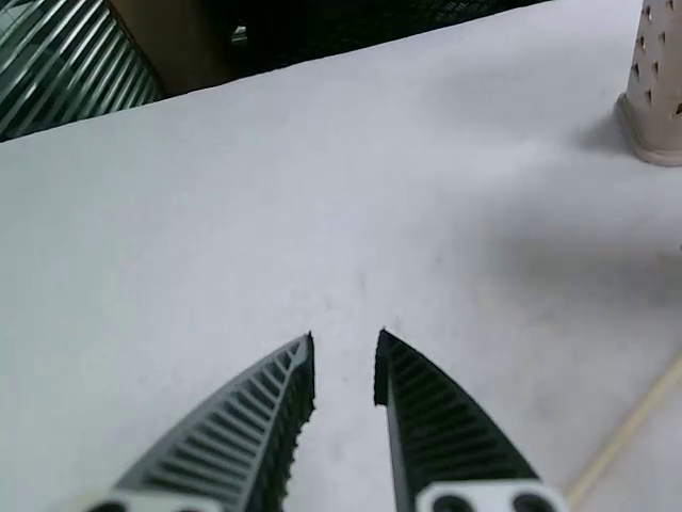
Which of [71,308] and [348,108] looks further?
[348,108]

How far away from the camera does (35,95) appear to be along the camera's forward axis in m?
0.682

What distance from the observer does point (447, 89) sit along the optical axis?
1.198ft

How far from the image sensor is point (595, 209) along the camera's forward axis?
0.855 feet

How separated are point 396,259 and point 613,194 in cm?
12.2

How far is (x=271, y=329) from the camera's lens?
0.870ft

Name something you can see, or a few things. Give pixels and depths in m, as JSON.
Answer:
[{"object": "basket", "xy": [655, 96], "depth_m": 0.254}]

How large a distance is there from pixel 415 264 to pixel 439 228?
1.12 inches

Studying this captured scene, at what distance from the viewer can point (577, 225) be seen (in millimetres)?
257

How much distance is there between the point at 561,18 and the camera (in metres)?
0.386

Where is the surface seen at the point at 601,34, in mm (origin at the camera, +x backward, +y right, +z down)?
(-358, 193, -165)

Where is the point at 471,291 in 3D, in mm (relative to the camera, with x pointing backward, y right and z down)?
(-248, 67, 18)

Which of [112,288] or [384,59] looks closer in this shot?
[112,288]

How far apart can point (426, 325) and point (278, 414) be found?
15.2cm

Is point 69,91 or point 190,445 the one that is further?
point 69,91

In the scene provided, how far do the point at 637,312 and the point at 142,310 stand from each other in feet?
0.886

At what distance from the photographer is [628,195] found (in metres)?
0.261

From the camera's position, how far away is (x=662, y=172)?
26.5cm
